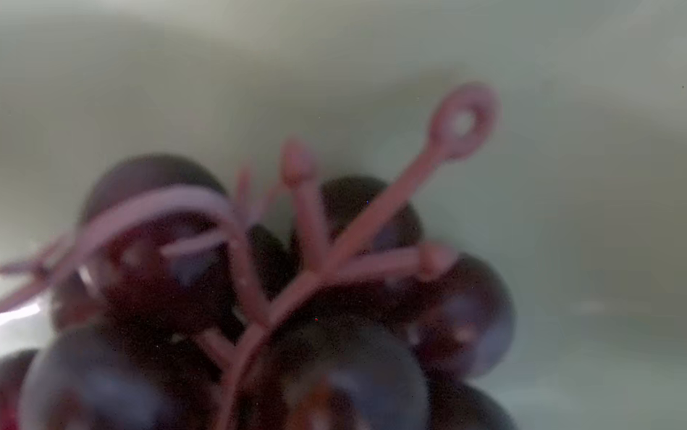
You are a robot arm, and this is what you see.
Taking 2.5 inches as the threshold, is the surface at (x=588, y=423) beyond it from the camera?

yes

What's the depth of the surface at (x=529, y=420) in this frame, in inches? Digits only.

4

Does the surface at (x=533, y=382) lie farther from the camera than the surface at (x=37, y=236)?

yes

